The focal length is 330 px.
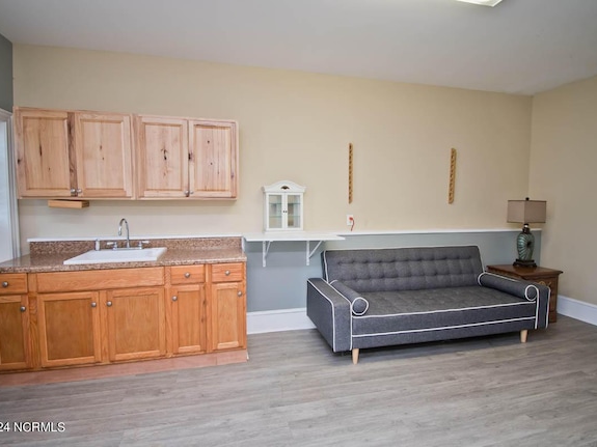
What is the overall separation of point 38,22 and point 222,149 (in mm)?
1605

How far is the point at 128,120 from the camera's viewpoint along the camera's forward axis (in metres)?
2.75

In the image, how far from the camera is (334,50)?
2.92 metres

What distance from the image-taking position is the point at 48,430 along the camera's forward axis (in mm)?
1978

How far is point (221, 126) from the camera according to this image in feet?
9.59

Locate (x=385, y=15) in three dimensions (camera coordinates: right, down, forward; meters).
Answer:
(0.63, -1.51, 2.36)

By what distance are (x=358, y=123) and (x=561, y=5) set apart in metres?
1.82

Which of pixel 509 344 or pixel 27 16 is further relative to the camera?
pixel 509 344

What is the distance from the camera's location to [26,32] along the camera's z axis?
2.66 metres

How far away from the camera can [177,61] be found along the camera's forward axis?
313 centimetres

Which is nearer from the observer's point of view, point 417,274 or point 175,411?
point 175,411

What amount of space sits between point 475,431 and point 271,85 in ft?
10.8

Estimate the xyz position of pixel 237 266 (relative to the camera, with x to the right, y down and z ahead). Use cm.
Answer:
(-51, 35, 274)

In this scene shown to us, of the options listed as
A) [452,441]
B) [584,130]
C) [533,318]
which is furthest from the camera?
[584,130]

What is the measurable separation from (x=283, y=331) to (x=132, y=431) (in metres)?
1.69

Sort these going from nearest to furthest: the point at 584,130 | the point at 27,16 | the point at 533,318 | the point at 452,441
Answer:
the point at 452,441 < the point at 27,16 < the point at 533,318 < the point at 584,130

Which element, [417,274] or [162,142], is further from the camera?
[417,274]

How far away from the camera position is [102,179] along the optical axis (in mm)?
2749

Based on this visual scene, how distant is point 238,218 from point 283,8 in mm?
1842

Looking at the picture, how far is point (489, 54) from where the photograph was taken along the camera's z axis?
9.75 ft

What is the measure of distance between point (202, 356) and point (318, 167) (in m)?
2.11

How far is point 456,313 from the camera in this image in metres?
2.85

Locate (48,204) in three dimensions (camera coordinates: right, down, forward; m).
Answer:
(-2.16, -0.16, 2.87)
